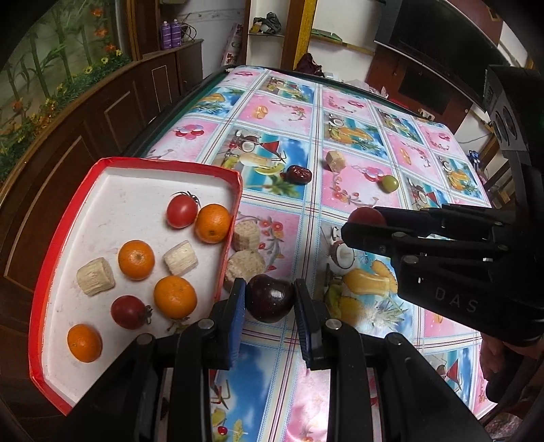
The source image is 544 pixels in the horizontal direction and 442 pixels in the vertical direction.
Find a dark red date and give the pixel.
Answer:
(299,174)

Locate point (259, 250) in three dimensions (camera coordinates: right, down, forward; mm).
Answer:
(-10, 19, 202)

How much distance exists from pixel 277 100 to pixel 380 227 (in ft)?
1.198

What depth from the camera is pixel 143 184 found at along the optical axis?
8.49 inches

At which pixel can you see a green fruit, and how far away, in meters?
[389, 183], 0.255 meters

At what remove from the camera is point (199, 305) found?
0.529 ft

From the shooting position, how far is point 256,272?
0.164m

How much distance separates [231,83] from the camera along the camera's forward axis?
1.219 ft

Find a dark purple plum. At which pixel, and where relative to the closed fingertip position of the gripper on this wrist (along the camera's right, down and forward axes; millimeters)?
(270, 298), offset (0, 1, -24)

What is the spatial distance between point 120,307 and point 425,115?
2.024m

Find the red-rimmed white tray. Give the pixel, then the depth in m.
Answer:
(142, 190), 0.212 m

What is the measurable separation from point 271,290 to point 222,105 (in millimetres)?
345

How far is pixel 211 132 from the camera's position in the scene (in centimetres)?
28.2

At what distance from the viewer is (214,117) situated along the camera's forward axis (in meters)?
0.302

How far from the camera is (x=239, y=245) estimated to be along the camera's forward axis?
186mm

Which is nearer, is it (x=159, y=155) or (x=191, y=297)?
(x=191, y=297)

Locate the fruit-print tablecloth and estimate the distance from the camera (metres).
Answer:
(340, 112), 0.378 metres

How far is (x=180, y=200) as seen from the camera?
182 mm

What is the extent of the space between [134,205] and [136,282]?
90mm

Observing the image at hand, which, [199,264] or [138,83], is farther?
[138,83]

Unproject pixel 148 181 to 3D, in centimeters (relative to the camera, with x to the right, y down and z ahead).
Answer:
(-14.8, -6.0, 22.0)

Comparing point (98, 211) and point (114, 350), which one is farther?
point (98, 211)

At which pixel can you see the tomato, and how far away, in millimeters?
[367,215], 141 millimeters
